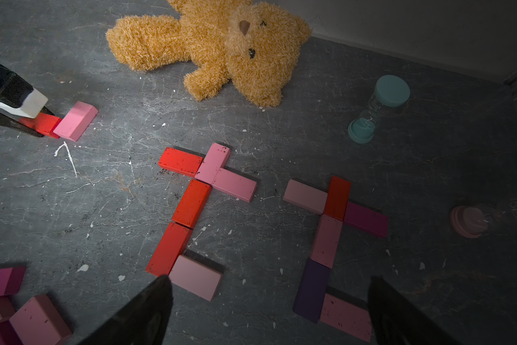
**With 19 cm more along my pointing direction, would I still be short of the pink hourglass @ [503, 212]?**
No

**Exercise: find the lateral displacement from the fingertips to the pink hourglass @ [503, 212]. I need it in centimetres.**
27.5 cm to the right

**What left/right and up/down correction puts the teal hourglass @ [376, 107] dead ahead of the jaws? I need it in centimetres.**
14.2 cm to the right; 4.0 cm up

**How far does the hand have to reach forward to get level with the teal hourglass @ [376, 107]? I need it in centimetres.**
22.2 cm

